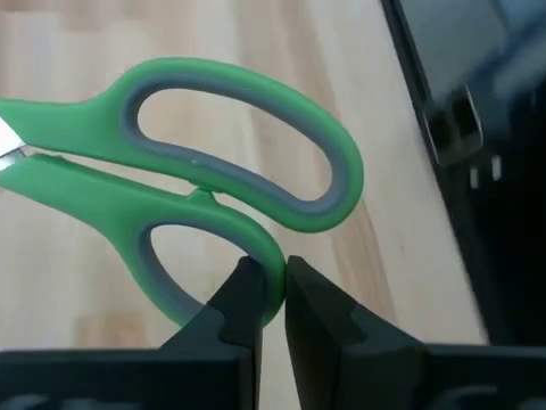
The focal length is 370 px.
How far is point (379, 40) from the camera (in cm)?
32.7
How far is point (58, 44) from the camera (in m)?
0.279
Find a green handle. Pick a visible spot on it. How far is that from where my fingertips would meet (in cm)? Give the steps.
Where the fingertips would meet: pixel (270, 273), depth ≈ 11.0 cm
Green handle: pixel (90, 129), depth ≈ 9.7 cm
Ahead = object depth − fingertip depth = 9.7 − 11.0 = -1.3 cm
Right of the fingertips ≈ -4.9 cm
Down from the fingertips ≈ -4.0 cm
Total distance = √(ahead² + right² + down²) = √((-1.3)² + (-4.9)² + (-4.0)²) = 6.5 cm
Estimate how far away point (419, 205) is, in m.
0.284
